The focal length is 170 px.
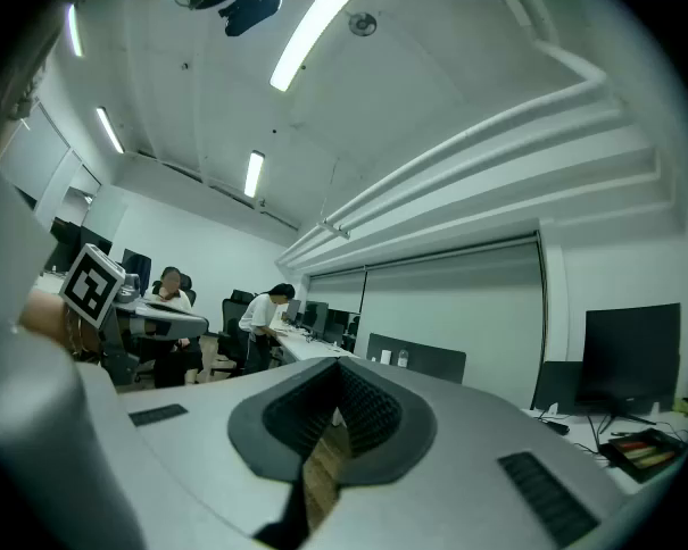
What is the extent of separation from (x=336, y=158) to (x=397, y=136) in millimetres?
871

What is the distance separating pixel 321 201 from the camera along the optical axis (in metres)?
3.398

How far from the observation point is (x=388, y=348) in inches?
50.46

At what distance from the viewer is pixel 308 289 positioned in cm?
363.6

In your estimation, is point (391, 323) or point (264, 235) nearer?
point (391, 323)

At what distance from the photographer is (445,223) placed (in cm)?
127.0

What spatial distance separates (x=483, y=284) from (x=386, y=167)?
6.007 ft

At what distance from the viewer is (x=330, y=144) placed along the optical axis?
2065mm

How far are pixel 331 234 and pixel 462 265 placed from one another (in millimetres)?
1449

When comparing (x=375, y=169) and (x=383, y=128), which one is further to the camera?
(x=375, y=169)

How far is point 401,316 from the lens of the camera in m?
1.588

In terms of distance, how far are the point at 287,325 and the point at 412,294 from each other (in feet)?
6.856

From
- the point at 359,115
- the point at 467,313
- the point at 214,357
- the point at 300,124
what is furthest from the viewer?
the point at 214,357

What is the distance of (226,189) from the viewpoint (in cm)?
346.5

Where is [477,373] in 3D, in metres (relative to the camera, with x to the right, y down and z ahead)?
(0.904, 0.670, 0.909)

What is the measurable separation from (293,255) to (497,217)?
10.077 feet

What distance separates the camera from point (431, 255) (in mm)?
1479

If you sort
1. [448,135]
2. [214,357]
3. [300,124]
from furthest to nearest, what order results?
[214,357]
[300,124]
[448,135]

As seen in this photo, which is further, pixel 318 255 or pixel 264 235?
pixel 264 235

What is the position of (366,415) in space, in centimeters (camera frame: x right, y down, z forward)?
(1.2, 7.3, 7.5)

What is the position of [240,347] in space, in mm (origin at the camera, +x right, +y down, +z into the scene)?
(-1237, 869, 1797)

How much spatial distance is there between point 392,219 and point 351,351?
158.4 centimetres

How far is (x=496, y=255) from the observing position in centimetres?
102.5
